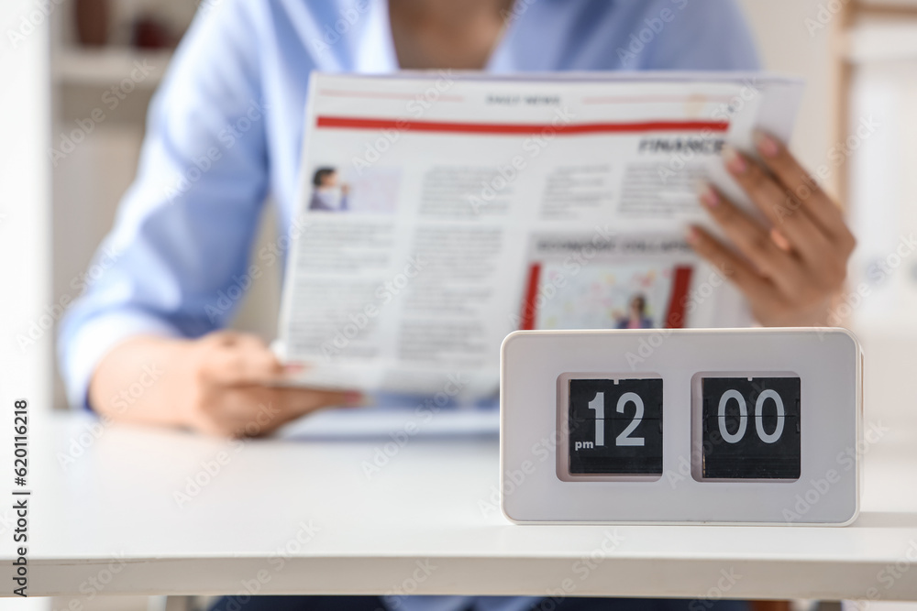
Prompt: length the flip clock please
Use centimeters.
Response: 17.1cm.

